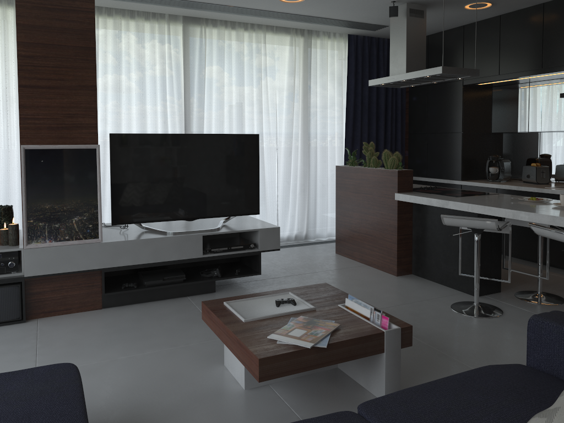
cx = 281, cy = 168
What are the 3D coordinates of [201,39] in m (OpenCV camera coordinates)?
(-0.87, -1.39, 5.27)

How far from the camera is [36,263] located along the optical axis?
10.9ft

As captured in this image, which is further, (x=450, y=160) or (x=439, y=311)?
(x=450, y=160)

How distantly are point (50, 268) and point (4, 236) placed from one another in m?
0.40

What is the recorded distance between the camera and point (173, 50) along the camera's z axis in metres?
5.22

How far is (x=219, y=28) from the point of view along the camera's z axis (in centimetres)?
537

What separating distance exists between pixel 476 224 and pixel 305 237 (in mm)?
2961

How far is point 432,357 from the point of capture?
2.76 metres

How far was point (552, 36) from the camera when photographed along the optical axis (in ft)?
15.1

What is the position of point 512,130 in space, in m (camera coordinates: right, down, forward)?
(2.65, -0.43, 5.58)

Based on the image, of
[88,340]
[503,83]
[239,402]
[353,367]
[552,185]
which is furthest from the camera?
[503,83]

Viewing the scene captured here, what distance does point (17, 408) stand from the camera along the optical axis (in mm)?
1655

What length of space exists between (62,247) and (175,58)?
8.39ft

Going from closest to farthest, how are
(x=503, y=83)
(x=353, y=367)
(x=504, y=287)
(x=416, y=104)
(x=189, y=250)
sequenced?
(x=353, y=367) → (x=189, y=250) → (x=504, y=287) → (x=503, y=83) → (x=416, y=104)

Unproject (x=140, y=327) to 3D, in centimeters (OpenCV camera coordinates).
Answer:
(-93, 105, 320)

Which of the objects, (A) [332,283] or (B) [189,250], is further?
(A) [332,283]

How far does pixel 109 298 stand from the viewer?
359cm

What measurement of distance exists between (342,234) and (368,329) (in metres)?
2.92

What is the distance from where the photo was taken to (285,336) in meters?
2.16

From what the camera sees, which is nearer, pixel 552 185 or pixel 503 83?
pixel 552 185

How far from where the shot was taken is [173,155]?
12.8ft

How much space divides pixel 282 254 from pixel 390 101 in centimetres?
253

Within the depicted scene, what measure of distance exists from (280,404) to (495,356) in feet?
4.35
